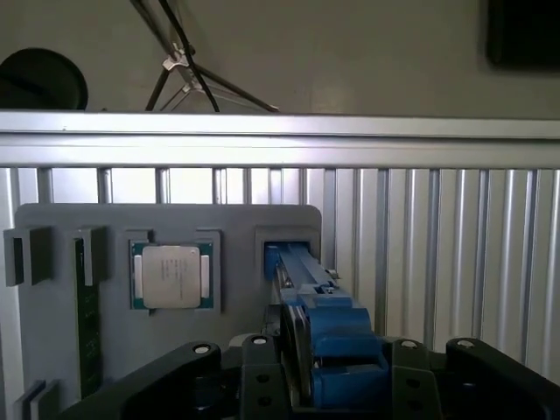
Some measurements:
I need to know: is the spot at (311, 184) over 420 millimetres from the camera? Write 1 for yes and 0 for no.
0
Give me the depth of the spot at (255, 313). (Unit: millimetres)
~246 millimetres
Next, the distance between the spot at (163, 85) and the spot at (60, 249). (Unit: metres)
~0.620 metres
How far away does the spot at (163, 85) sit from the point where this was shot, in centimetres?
~75.6 centimetres
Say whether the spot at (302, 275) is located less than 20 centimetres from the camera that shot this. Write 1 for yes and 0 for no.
1
